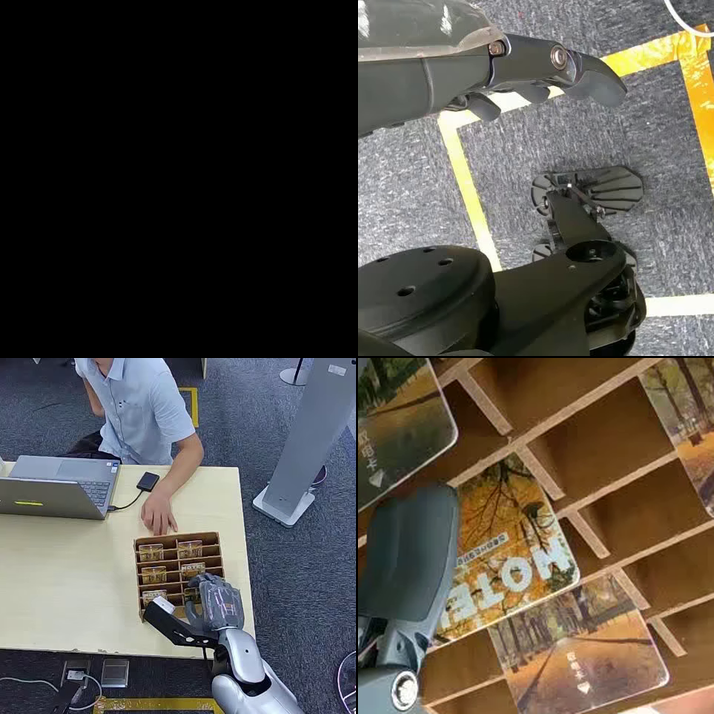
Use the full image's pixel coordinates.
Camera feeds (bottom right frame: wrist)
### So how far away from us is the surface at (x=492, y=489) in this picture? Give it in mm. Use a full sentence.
The camera sees the surface at (x=492, y=489) at a depth of 172 millimeters.

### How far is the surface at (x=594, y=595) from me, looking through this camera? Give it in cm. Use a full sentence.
In camera coordinates, the surface at (x=594, y=595) has a depth of 19.0 centimeters.

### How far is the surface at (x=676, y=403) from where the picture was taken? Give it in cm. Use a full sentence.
The camera is separated from the surface at (x=676, y=403) by 16.0 centimeters.

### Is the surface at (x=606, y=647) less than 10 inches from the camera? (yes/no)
Yes.

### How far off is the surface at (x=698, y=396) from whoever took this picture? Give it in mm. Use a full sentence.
The estimated depth of the surface at (x=698, y=396) from the camera is 159 millimeters.

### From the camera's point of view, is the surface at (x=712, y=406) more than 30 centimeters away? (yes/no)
No.

